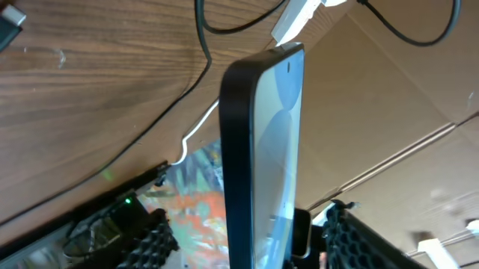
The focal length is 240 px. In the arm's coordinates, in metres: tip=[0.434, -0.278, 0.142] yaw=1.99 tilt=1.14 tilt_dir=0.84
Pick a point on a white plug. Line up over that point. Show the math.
White plug: pixel (298, 12)
Spot straight below the gripper: above the image
Offset right in the image ≈ 0.226 m
Offset up in the image ≈ -0.225 m
Image right, in the arm's axes = (cos(yaw), sin(yaw)) = (cos(1.99), sin(1.99)) = (-0.407, 0.913)
Image up, in the arm's axes = (-sin(yaw), cos(yaw)) = (-0.913, -0.407)
Move = offset right × image right + offset up × image up = 0.226 × (-0.407, 0.913) + (-0.225) × (-0.913, -0.407) = (0.113, 0.298) m
Goal = tip + move = (0.434, -0.278) + (0.113, 0.298) = (0.547, 0.020) m
Distance to move = √(0.113² + 0.298²) = 0.319 m
Lined up before the move (within 0.02 m)? 0.319 ≥ 0.02, so no
